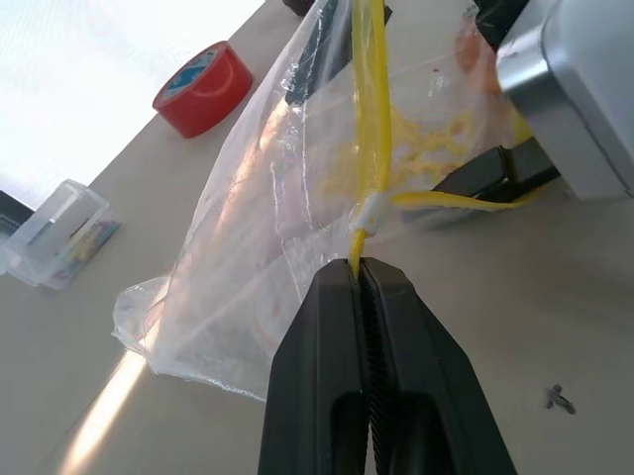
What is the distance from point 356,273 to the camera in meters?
0.089

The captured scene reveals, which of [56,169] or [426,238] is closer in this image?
[426,238]

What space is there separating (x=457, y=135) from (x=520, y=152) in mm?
49

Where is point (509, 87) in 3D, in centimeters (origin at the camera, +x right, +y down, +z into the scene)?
(4.0, -3.1, 8.0)

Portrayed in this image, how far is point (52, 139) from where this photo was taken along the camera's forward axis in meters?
0.681

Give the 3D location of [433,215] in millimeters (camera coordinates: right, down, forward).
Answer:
(53, -10, 178)

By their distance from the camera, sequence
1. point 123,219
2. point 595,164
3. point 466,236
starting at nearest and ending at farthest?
point 595,164, point 466,236, point 123,219

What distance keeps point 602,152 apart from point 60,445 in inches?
11.31

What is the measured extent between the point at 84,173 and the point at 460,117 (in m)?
0.733

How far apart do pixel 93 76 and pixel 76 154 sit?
143mm

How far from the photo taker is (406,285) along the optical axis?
7.8 centimetres

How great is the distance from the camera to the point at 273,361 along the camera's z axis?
0.069 metres

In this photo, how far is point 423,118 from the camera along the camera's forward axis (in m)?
0.218

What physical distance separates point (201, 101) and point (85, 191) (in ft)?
0.484

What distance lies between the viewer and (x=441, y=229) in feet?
0.555

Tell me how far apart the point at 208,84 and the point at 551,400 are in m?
0.400

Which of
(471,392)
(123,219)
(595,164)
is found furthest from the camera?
(123,219)

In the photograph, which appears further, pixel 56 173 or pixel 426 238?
pixel 56 173

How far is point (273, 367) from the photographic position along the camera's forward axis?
2.64 inches

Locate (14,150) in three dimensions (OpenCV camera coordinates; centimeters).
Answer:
(-51.8, -14.9, 65.8)

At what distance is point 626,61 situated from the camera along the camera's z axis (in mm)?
70

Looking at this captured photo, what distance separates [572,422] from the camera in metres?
0.102

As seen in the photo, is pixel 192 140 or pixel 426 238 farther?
pixel 192 140
